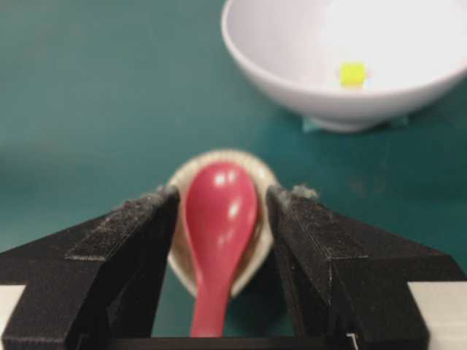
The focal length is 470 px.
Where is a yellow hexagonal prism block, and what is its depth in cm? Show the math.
Pixel: (352, 73)
Edge pixels: (339, 75), (366, 75)
Size in pixels = 366 - 339 = 27 px
Real size: about 1.7 cm
Depth = focal length * real size / size in pixels = 470 * 1.7 / 27 = 29.6 cm
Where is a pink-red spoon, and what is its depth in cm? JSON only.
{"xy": [220, 211], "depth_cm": 25.2}
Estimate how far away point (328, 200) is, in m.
0.275
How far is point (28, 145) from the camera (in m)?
0.339
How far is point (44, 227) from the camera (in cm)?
29.0
